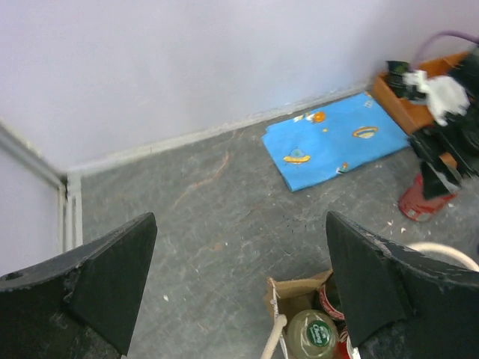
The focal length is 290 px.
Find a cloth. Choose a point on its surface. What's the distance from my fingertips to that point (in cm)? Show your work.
Where the fingertips would meet: pixel (239, 216), depth ≈ 14.9 cm
Cloth: pixel (337, 149), depth ≈ 63.1 cm
Forward = object depth − fingertip depth = 63.1 − 14.9 = 48.2 cm
Right of the fingertips ≈ 20.4 cm
Down from the fingertips ≈ -8.2 cm
Straight-line distance = √(forward² + right² + down²) = √(48.2² + 20.4² + (-8.2)²) = 53.0 cm
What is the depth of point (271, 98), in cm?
67.2
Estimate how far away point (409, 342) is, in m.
0.074
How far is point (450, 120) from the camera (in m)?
0.393
